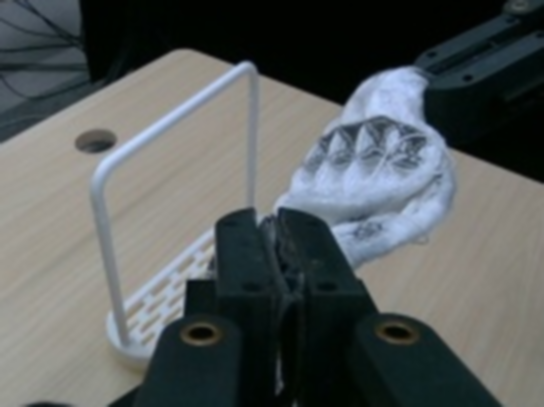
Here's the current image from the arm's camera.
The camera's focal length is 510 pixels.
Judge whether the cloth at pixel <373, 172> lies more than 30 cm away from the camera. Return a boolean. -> false
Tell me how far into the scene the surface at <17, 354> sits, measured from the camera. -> about 38.2 cm
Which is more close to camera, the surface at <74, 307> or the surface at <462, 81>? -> the surface at <462, 81>
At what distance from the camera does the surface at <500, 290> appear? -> about 47.1 cm
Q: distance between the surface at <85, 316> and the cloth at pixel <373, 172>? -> about 33.8 cm
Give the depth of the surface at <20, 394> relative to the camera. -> about 35.9 cm
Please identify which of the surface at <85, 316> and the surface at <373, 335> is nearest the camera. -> the surface at <373, 335>
